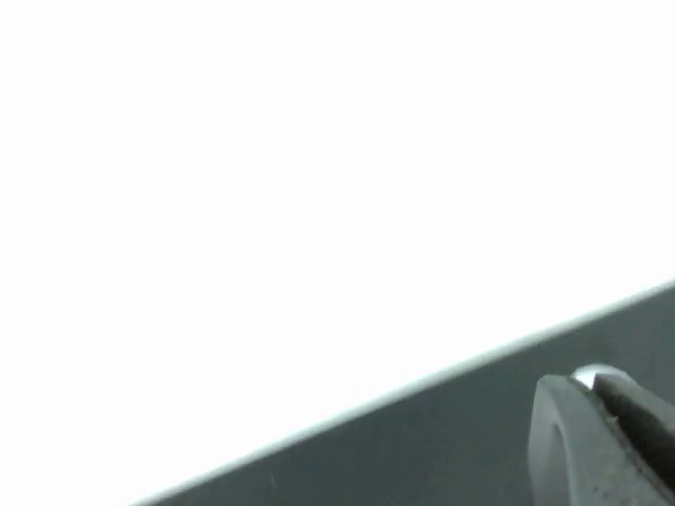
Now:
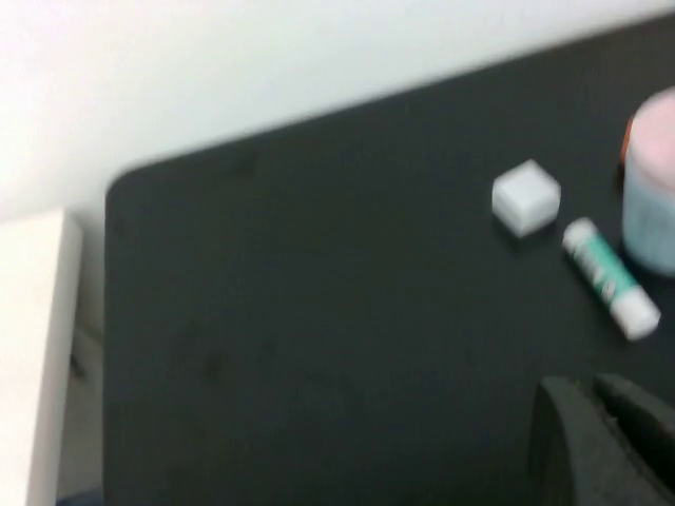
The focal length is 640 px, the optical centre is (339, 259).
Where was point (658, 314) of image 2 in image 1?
out of view
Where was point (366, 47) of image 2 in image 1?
[233, 427]
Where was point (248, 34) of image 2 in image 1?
[110, 439]
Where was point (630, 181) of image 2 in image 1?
out of view
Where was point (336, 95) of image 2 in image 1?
[204, 465]
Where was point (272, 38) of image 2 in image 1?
[136, 437]
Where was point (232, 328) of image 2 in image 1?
out of view
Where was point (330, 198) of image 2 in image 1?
out of view
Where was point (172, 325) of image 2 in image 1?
out of view
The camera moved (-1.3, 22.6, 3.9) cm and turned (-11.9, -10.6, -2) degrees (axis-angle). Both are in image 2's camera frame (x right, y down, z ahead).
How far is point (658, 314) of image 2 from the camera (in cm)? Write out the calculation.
Match in image 1: out of view, so can't triangulate
Depth by eye ≈ 42.6 cm
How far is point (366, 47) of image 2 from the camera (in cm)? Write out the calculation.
Match in image 1: (233, 427)
Lens distortion: small
Without the rotation = (233, 427) rotated by (11.9, 10.6, 2) degrees = (351, 287)
Disparity in y = 287 − 47 = 240 px
Pixels from centre = 287 − 259 = 28 px
Depth = (focal length × move down − pixels from centre × move ahead) / disparity = (640 × 22.6 − 28 × 3.9) / 240 = (14464 − 109.2) / 240 = 14354.8 / 240 = 59.8 cm
